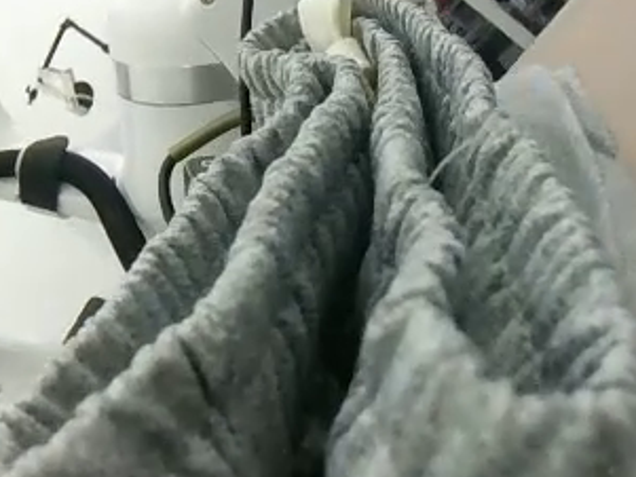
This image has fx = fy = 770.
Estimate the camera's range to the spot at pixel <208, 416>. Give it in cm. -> approx. 8.9cm
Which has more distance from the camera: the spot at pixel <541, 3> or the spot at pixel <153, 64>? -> the spot at pixel <541, 3>
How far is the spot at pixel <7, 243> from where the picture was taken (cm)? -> approx. 338.1cm
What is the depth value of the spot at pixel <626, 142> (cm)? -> approx. 43.0cm
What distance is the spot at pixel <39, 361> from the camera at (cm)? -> approx. 70.7cm
